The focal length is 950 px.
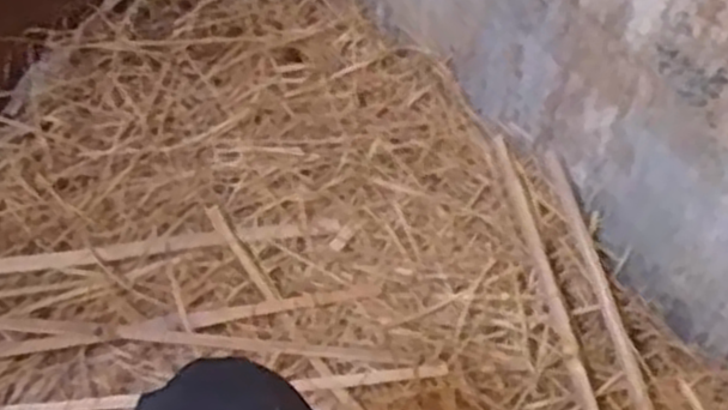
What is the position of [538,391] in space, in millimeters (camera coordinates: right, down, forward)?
(201, 215, 1093)

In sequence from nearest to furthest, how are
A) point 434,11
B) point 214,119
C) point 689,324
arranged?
point 689,324 < point 434,11 < point 214,119

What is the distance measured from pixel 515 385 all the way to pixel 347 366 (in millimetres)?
196

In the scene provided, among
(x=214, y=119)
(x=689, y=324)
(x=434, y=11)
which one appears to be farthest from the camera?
(x=214, y=119)

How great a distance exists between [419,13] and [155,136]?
1.293 ft

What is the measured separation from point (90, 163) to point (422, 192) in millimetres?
445

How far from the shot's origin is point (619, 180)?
3.441 feet

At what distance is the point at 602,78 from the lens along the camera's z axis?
3.279ft

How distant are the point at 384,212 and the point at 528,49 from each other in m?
0.288

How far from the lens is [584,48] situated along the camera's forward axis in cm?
99.6

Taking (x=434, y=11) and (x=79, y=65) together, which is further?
(x=79, y=65)

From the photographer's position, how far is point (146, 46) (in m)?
1.355

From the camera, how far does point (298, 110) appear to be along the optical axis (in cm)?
124.7

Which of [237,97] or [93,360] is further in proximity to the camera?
[237,97]

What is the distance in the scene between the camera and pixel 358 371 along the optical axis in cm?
111.1

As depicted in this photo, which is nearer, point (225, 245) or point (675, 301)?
point (675, 301)

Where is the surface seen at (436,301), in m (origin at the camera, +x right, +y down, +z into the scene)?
(0.088, 0.117, 1.154)

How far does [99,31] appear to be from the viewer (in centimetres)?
133.1

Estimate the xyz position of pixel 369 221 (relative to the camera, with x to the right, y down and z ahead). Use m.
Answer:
(0.007, 0.021, 1.225)

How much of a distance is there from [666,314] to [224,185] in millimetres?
574

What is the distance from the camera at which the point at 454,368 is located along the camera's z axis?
110.9 centimetres

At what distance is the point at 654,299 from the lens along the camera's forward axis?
3.516 feet

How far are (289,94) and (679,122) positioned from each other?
52.4 cm
